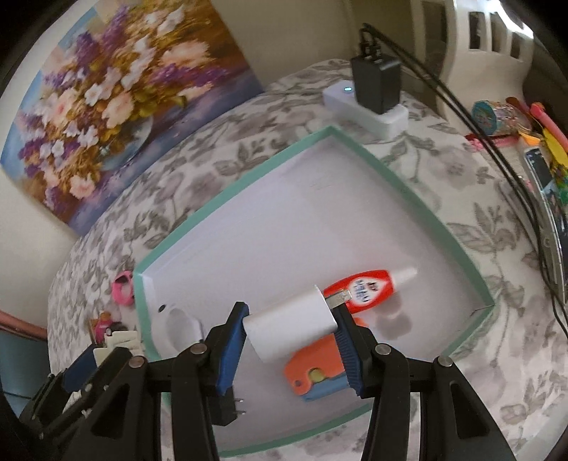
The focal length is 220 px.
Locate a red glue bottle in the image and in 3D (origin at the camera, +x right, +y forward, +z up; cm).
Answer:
[366,289], at (5.5, 14.6, -2.8)

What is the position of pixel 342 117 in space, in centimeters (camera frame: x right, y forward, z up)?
(7.1, 24.3, 17.5)

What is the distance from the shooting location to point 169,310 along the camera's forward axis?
175mm

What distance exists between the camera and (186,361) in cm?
6.5

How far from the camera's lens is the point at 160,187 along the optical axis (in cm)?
31.2

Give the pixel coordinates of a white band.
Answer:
(181, 325)

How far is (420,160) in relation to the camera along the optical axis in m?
0.191

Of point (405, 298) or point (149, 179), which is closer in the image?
point (405, 298)

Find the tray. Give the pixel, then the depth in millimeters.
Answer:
(401,184), 161 millimeters

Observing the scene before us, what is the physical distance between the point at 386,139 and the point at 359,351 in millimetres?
235

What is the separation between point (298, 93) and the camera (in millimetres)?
294

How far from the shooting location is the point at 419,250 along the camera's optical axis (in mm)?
161

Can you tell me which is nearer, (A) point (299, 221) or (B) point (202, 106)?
(A) point (299, 221)

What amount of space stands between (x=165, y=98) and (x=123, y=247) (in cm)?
27.4

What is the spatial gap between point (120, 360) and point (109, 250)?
1.037ft

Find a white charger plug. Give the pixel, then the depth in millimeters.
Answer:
[291, 328], 97 millimeters

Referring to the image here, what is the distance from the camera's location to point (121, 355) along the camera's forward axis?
0.106 m

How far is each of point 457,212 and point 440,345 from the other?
124mm

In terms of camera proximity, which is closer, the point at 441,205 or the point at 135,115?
the point at 441,205

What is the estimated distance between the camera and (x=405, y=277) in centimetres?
14.2

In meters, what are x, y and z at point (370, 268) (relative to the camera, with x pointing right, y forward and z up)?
(0.068, 0.170, -0.016)

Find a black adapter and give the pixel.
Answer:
(227, 404)
